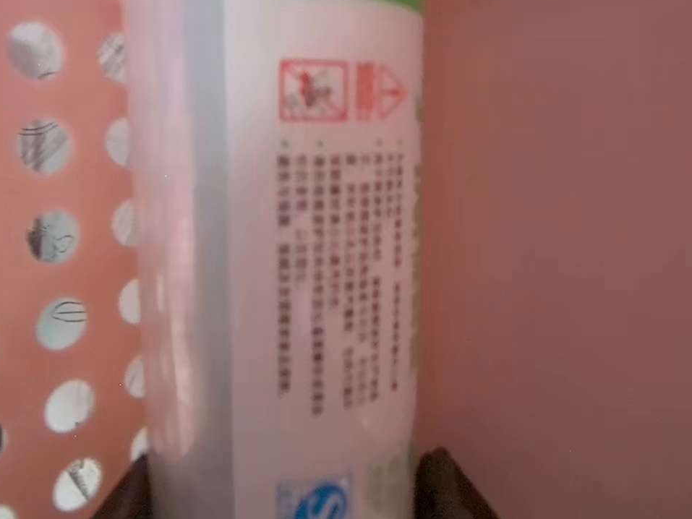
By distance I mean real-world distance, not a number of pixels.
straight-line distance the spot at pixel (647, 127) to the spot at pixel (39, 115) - 9 cm
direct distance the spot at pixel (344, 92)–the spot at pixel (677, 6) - 5 cm
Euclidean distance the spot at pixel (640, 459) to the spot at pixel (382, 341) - 5 cm
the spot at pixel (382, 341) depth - 7 cm
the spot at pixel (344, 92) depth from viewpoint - 6 cm
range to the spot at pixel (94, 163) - 8 cm
